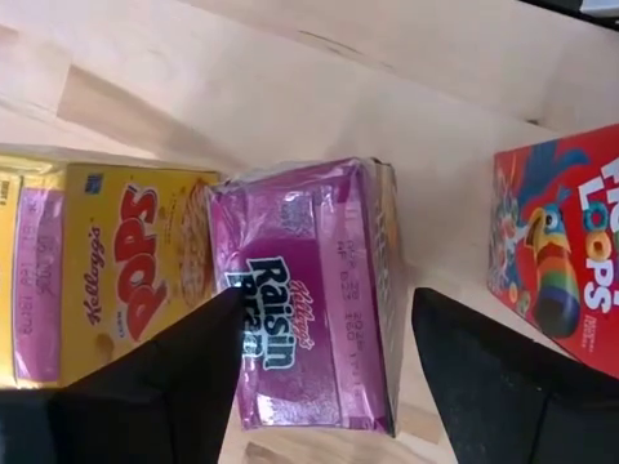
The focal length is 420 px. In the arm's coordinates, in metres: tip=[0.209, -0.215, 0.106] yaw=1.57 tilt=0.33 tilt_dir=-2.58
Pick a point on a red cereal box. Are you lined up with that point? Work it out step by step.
Red cereal box: at (599, 244)
Where the gripper would land: (335, 308)
Gap right in the picture ≈ 0.076 m
Gap up in the picture ≈ 0.015 m
Picture right, in the arm's axes = (cos(yaw), sin(yaw)) = (cos(1.57), sin(1.57)) = (0.001, 1.000)
Picture up, in the arm's axes = (-sin(yaw), cos(yaw)) = (-1.000, 0.001)
Move = gap right × picture right + gap up × picture up = 0.076 × (0.001, 1.000) + 0.015 × (-1.000, 0.001) = (-0.015, 0.076) m
Target = tip + move = (0.209, -0.215) + (-0.015, 0.076) = (0.194, -0.139) m
Length of the move = √((-0.015)² + 0.076²) = 0.077 m
Lined up (within 0.02 m)? 0.077 ≥ 0.02, so no
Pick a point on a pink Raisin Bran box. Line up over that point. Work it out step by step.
Pink Raisin Bran box: at (303, 219)
Where the gripper would land: (335, 308)
Gap right in the picture ≈ -0.007 m
Gap up in the picture ≈ 0.024 m
Picture right, in the arm's axes = (cos(yaw), sin(yaw)) = (cos(1.57), sin(1.57)) = (0.001, 1.000)
Picture up, in the arm's axes = (-sin(yaw), cos(yaw)) = (-1.000, 0.001)
Move = gap right × picture right + gap up × picture up = -0.007 × (0.001, 1.000) + 0.024 × (-1.000, 0.001) = (-0.024, -0.007) m
Target = tip + move = (0.209, -0.215) + (-0.024, -0.007) = (0.185, -0.222) m
Length of the move = √((-0.024)² + (-0.007)²) = 0.025 m
Lined up to begin with (within 0.02 m)? 0.025 ≥ 0.02, so no
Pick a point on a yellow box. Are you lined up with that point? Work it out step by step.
Yellow box: at (78, 249)
Where the gripper would land: (335, 308)
Gap right in the picture ≈ -0.077 m
Gap up in the picture ≈ 0.014 m
Picture right, in the arm's axes = (cos(yaw), sin(yaw)) = (cos(1.57), sin(1.57)) = (0.001, 1.000)
Picture up, in the arm's axes = (-sin(yaw), cos(yaw)) = (-1.000, 0.001)
Move = gap right × picture right + gap up × picture up = -0.077 × (0.001, 1.000) + 0.014 × (-1.000, 0.001) = (-0.014, -0.077) m
Target = tip + move = (0.209, -0.215) + (-0.014, -0.077) = (0.195, -0.292) m
Length of the move = √((-0.014)² + (-0.077)²) = 0.078 m
Lined up (within 0.02 m)? 0.078 ≥ 0.02, so no
